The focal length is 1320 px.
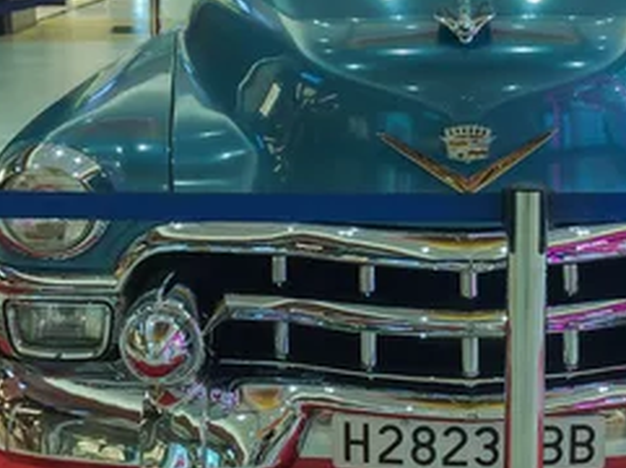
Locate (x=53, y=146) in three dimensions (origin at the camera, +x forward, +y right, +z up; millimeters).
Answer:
(2690, -511, 175)

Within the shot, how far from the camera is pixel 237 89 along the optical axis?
2.81m

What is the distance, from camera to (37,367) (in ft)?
8.99

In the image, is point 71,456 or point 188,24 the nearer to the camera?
point 71,456

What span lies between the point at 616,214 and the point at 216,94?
104 centimetres

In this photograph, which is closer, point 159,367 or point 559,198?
point 559,198

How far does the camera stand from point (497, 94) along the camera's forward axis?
8.41 feet

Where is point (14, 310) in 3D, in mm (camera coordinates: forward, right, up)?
(2735, -586, -146)

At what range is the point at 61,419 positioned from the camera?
266cm

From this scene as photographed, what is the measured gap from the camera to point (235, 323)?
103 inches

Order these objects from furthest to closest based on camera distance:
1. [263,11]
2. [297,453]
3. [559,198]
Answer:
[263,11], [297,453], [559,198]

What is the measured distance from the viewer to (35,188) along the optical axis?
267 cm

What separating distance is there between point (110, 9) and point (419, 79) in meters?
11.8

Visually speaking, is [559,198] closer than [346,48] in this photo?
Yes

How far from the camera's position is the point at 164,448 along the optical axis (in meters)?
2.53

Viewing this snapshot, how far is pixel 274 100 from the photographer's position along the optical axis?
2.72 m

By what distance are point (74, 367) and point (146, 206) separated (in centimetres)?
52

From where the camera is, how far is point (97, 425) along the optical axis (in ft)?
8.61

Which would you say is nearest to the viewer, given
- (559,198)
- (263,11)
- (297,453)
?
(559,198)

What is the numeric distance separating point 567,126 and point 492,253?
339 mm

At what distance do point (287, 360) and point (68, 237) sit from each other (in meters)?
0.49

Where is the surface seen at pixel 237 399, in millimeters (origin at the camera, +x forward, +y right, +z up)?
(2511, -135, -300)

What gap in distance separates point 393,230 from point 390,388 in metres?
0.30
